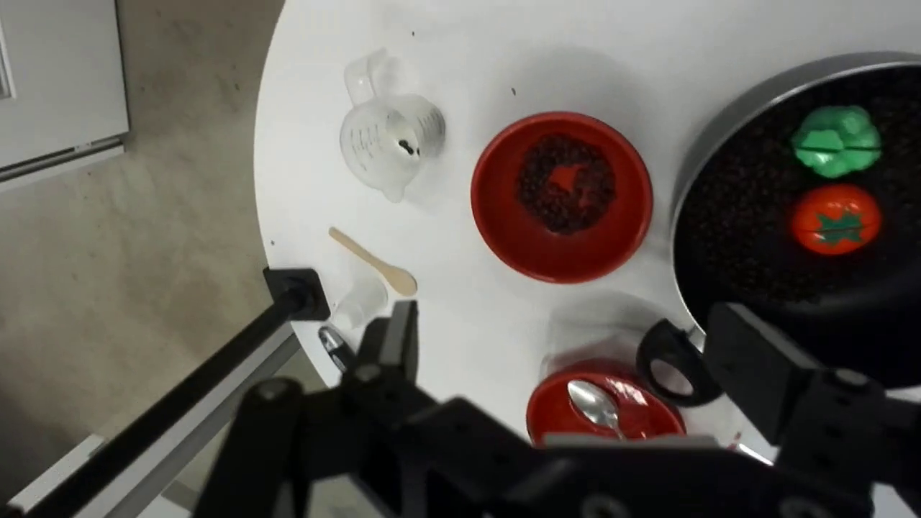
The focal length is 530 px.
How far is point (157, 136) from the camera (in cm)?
155.3
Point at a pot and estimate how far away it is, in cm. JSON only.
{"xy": [673, 344], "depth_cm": 43.8}
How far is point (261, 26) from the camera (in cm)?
129.5
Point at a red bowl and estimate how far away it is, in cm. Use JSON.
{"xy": [555, 257], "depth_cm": 53.5}
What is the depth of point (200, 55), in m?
1.384
